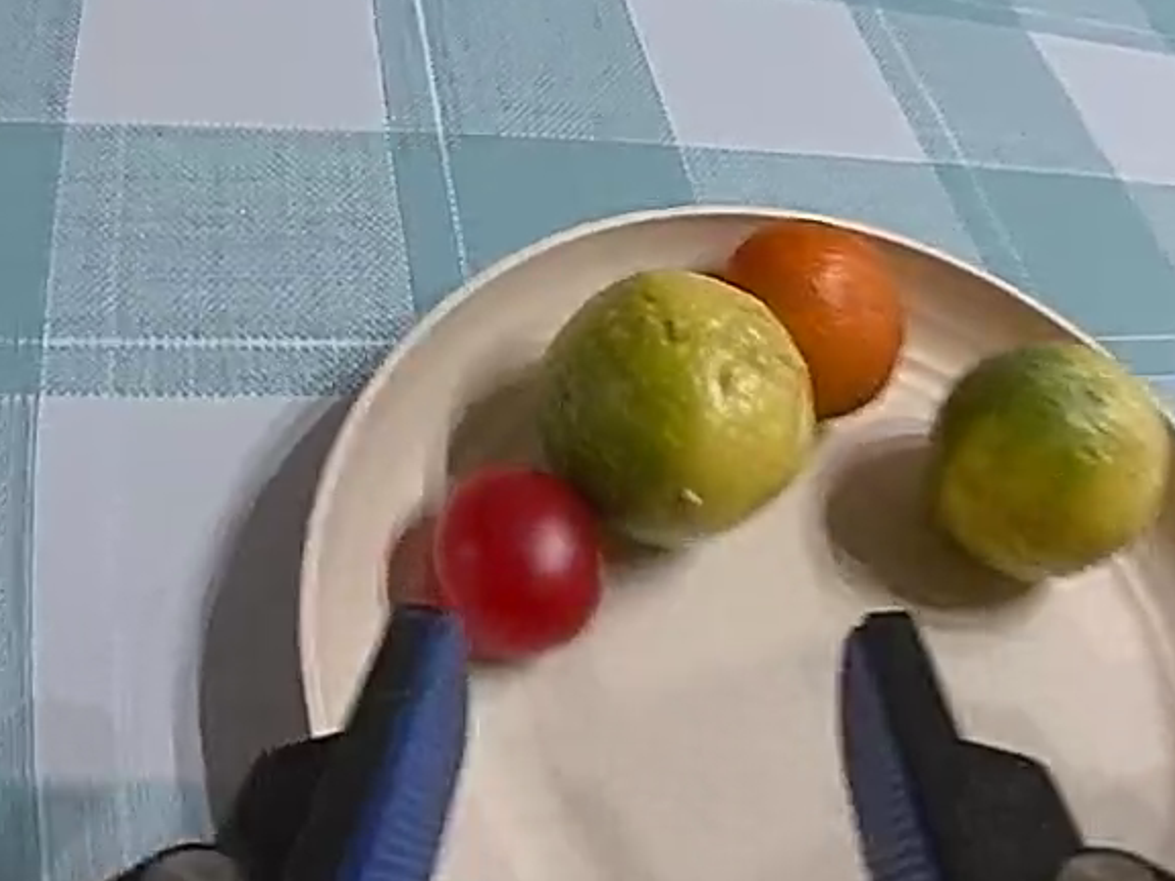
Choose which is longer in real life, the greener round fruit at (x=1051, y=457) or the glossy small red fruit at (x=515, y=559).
The greener round fruit.
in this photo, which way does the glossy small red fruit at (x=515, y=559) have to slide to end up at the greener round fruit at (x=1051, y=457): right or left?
Right.
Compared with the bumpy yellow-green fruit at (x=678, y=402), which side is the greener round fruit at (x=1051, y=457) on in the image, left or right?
Right.
